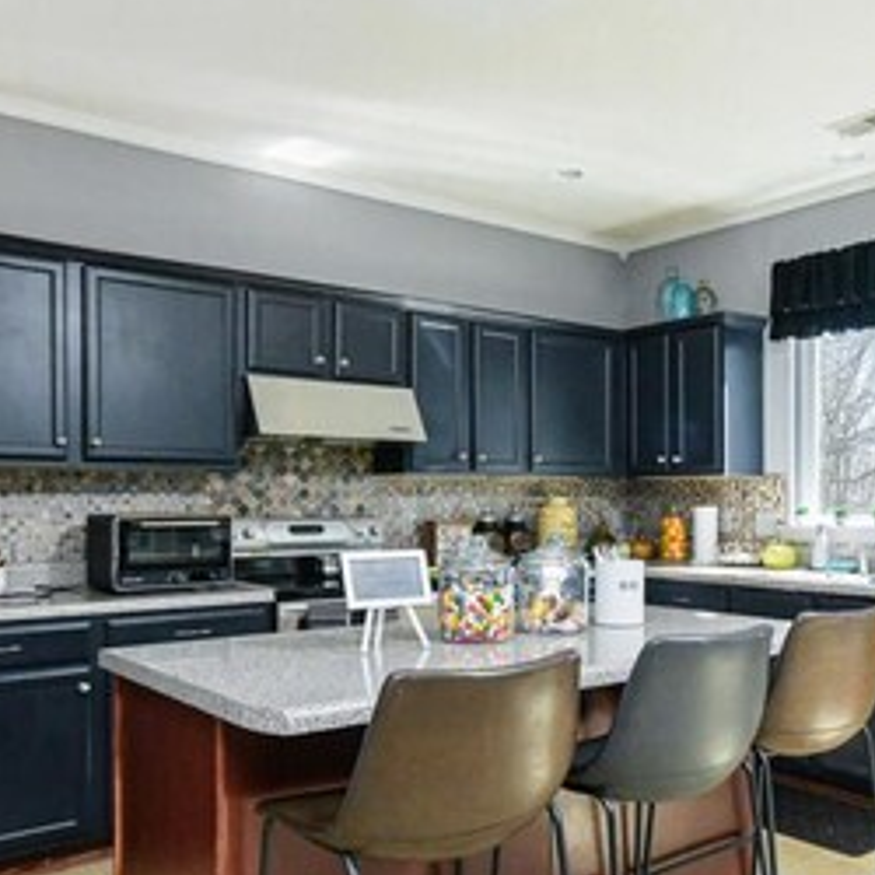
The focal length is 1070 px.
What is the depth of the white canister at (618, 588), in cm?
275.2
